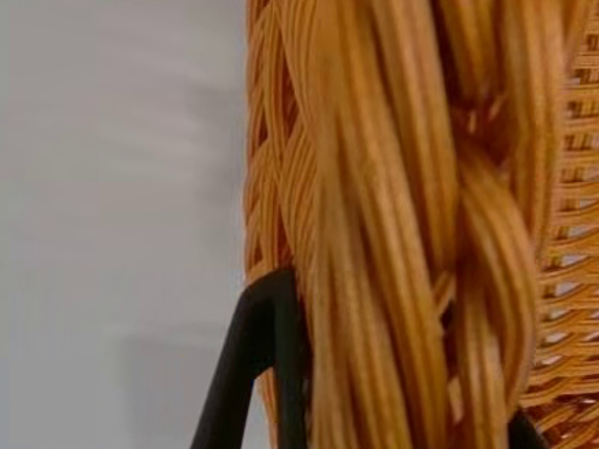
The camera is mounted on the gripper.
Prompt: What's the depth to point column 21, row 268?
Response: The depth is 0.195 meters.

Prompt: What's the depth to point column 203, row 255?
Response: The depth is 0.217 meters.

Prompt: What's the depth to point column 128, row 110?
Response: The depth is 0.195 meters.

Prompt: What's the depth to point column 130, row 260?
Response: The depth is 0.208 meters.

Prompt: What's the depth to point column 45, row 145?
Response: The depth is 0.188 meters.

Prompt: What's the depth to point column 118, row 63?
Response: The depth is 0.190 meters.

